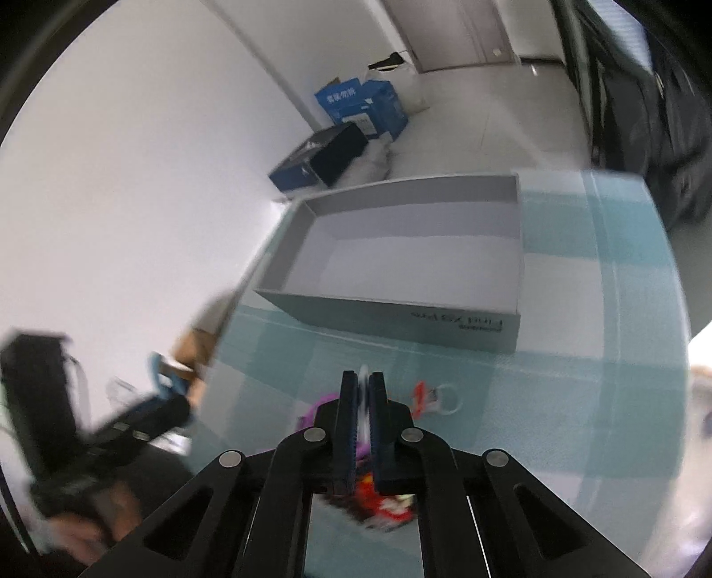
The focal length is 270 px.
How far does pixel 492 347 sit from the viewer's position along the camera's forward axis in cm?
14.6

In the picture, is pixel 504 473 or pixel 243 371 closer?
pixel 504 473

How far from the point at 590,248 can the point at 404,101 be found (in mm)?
1425

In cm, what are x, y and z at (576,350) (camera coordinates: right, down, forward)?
(13.0, 2.6, 13.0)

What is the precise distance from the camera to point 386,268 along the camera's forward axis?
8.81 inches

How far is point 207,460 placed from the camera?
22.1 centimetres

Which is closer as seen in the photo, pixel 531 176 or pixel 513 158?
pixel 531 176

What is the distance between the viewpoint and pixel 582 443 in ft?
0.342

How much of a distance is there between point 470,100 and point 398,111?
436 mm

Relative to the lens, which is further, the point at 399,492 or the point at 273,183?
the point at 273,183

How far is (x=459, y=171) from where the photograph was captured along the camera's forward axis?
0.862m

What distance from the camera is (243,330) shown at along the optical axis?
28.0cm

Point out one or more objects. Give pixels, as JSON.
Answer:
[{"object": "red-tagged clear ring", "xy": [433, 400]}]

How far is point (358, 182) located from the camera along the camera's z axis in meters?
0.900

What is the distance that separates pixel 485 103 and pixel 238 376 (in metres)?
1.576

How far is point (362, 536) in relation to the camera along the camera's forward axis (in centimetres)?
13.6

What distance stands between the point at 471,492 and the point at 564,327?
0.427ft

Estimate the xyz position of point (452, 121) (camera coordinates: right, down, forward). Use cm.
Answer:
(42.6, -90.3, 105.0)
